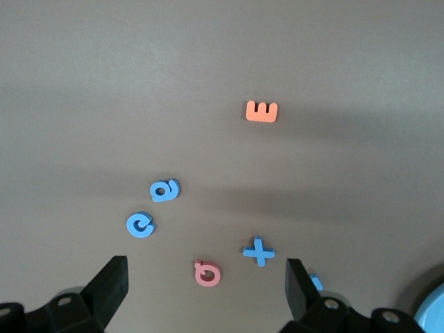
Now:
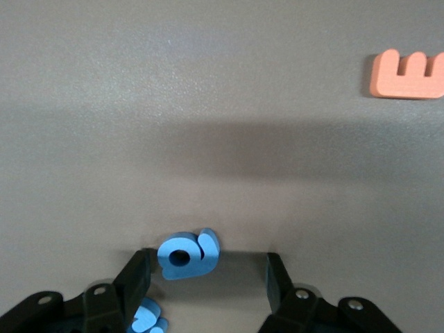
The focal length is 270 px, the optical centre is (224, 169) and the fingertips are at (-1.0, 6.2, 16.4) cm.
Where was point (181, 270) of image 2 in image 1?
[161, 197]
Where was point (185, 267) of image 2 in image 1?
[163, 195]
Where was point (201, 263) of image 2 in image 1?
[170, 194]
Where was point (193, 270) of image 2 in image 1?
[167, 197]
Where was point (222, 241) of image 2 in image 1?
[180, 185]
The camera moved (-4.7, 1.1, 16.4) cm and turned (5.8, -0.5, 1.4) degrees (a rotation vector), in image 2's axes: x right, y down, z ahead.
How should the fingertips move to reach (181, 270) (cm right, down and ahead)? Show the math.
Same point in image 1: (161, 197)
Lens distortion: small
Corrected for the turn = (161, 197) rotated by (-5.8, 0.5, -1.4) degrees = (164, 226)
Shift in y = 226 - 270 = -44 px
Pixels from centre = 226 - 169 = 57 px
Depth = (focal length * move down - pixels from centre * move ahead) / shift = (270 * 1.1 - 57 * 16.4) / (-44) = (297 - 934.8) / (-44) = -637.8 / (-44) = 14.5 cm
Right of the camera = (x - centre x) * depth / focal length = (181 - 224) * 14.5 / 270 = -2.3 cm
Down from the camera = (y - centre y) * depth / focal length = (270 - 169) * 14.5 / 270 = 5.4 cm
Offset = (right, down, depth) - fingertips = (-2.3, 5.4, 14.5) - (-1.0, 6.2, 16.4) = (-1.3, -0.8, -1.9) cm
Between the fingers? yes
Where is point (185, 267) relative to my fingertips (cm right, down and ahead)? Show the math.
Same point in image 1: (163, 195)
Lens distortion: small
Corrected for the turn = (163, 195) rotated by (-5.8, 0.5, -1.4) degrees = (166, 224)
Shift in y = 224 - 267 = -43 px
Pixels from centre = 224 - 169 = 55 px
Depth = (focal length * move down - pixels from centre * move ahead) / shift = (270 * 1.1 - 55 * 16.4) / (-43) = (297 - 902) / (-43) = -605 / (-43) = 14.1 cm
Right of the camera = (x - centre x) * depth / focal length = (185 - 224) * 14.1 / 270 = -2.0 cm
Down from the camera = (y - centre y) * depth / focal length = (267 - 169) * 14.1 / 270 = 5.1 cm
Offset = (right, down, depth) - fingertips = (-2.0, 5.1, 14.1) - (-1.0, 6.2, 16.4) = (-1.0, -1.1, -2.3) cm
Between the fingers? maybe
